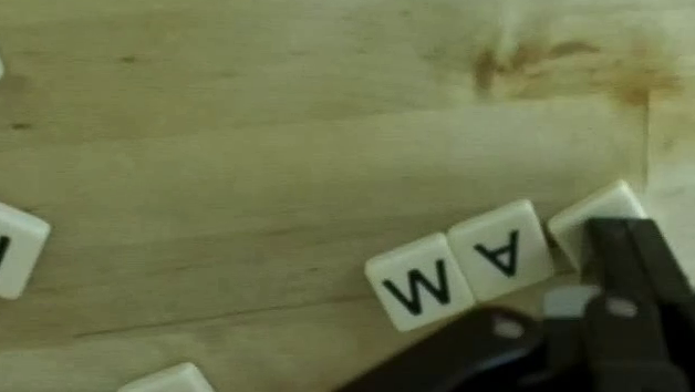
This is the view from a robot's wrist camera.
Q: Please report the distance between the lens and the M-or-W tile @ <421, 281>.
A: around 17.2 cm
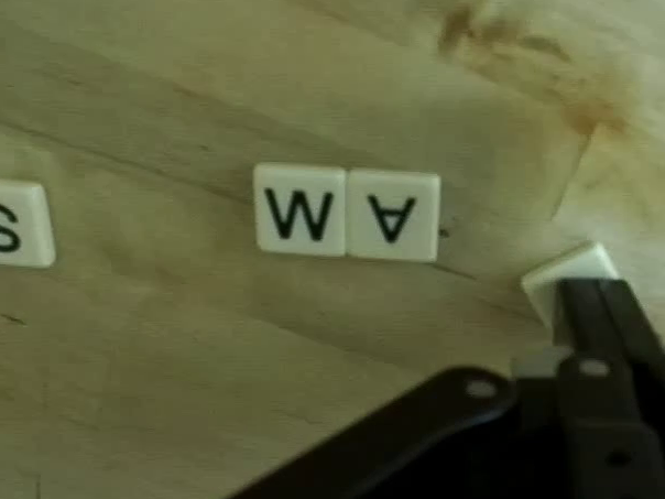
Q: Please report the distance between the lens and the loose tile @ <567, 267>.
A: around 16.6 cm
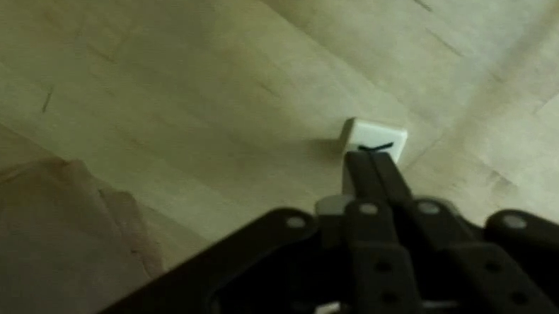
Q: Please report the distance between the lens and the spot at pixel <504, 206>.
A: around 19.5 cm
